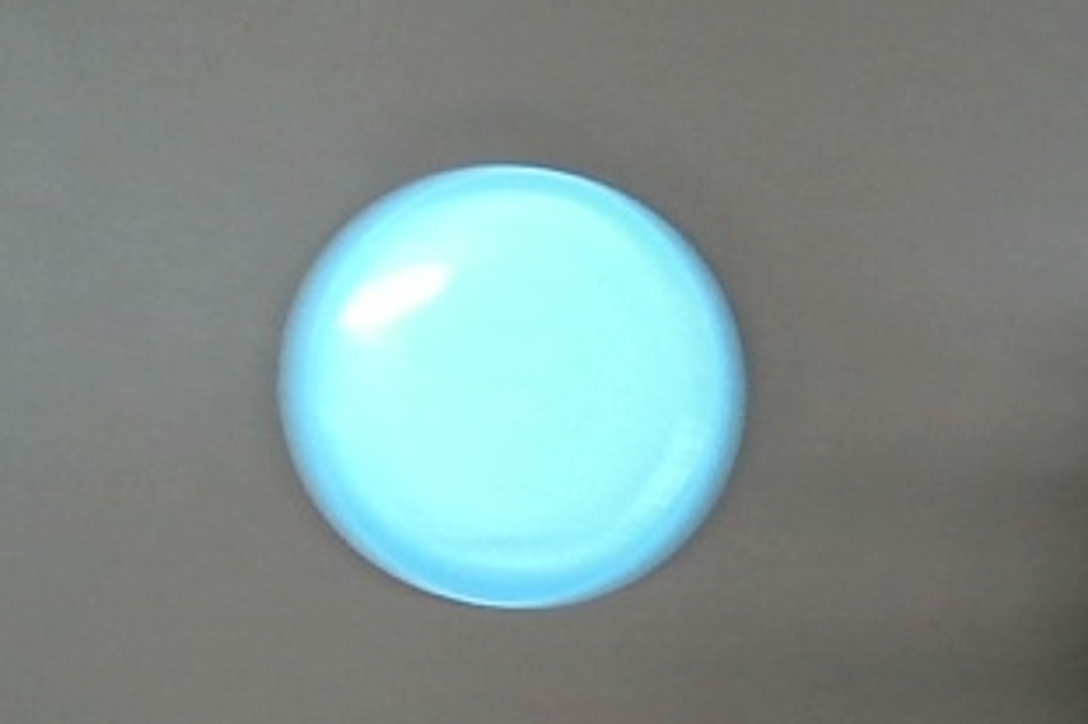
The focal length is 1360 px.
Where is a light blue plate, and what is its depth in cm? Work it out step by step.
Pixel: (509, 365)
Edge pixels: (281, 386), (743, 386)
Apparent size = 743 - 281 = 462 px
Actual size ≈ 19.5 cm
Distance = focal length × actual size / apparent size = 1360 × 19.5 / 462 = 57.4 cm
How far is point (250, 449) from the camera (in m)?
0.585
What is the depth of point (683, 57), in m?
0.581
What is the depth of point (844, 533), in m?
0.611
